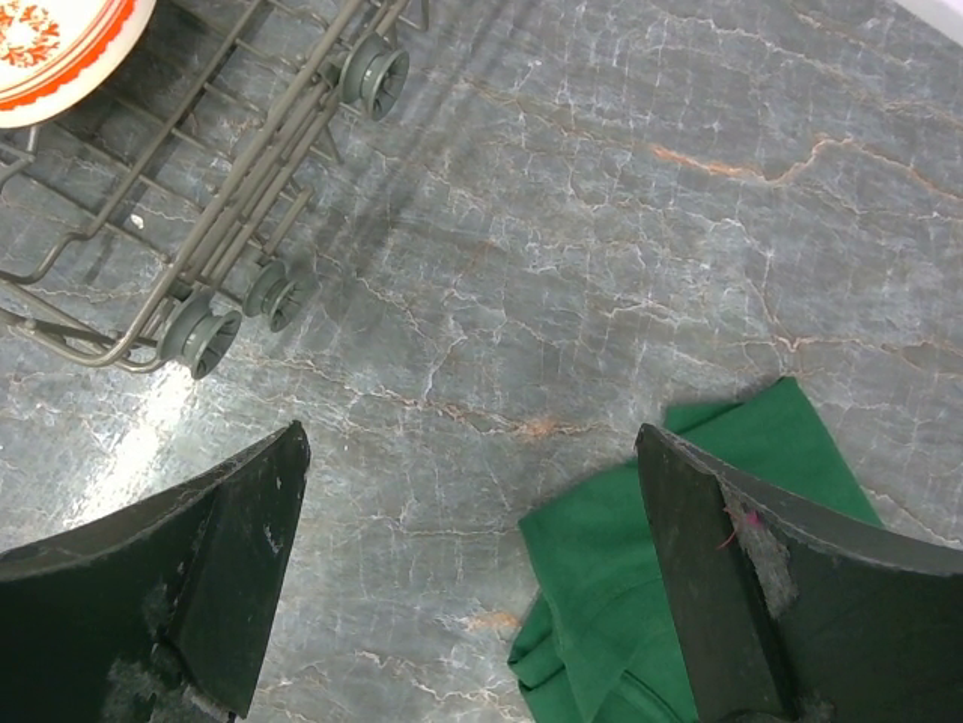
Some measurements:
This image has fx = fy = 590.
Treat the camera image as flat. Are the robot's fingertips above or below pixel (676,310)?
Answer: In the camera image, the robot's fingertips are below pixel (676,310).
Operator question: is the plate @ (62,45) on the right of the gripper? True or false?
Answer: False.
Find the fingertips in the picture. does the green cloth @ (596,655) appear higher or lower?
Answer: In the picture, the green cloth @ (596,655) appears lower than the fingertips.
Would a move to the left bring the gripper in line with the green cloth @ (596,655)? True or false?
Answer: False.
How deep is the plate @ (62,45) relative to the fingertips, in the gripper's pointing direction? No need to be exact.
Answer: The plate @ (62,45): 7 inches.
